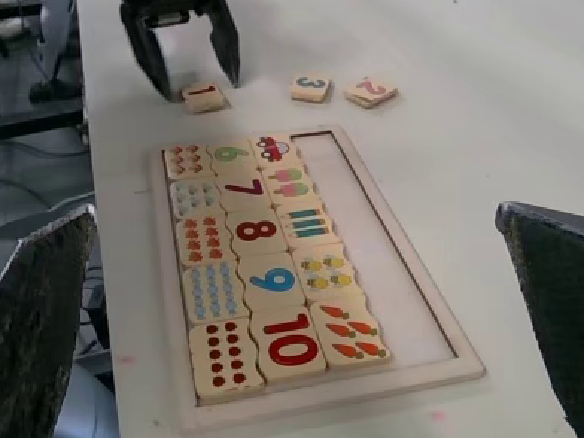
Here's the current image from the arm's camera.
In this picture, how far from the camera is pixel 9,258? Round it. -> Pixel 9,258 sits about 3 in away.
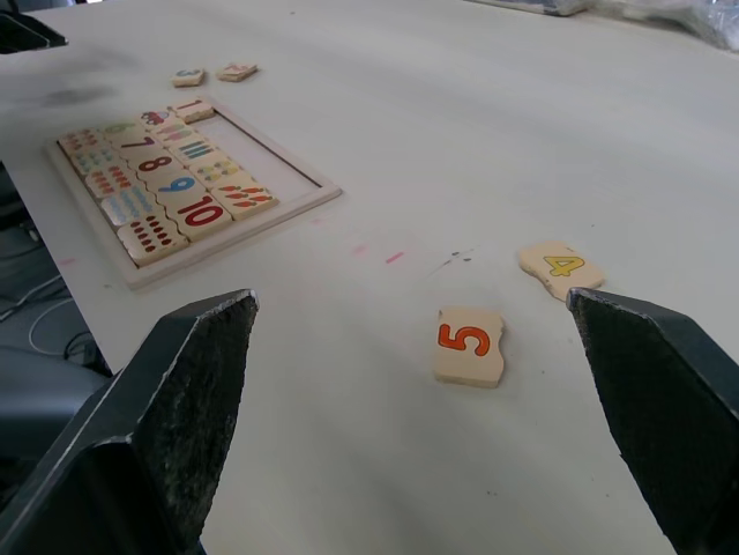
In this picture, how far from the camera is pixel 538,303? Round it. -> Pixel 538,303 sits about 8 in away.
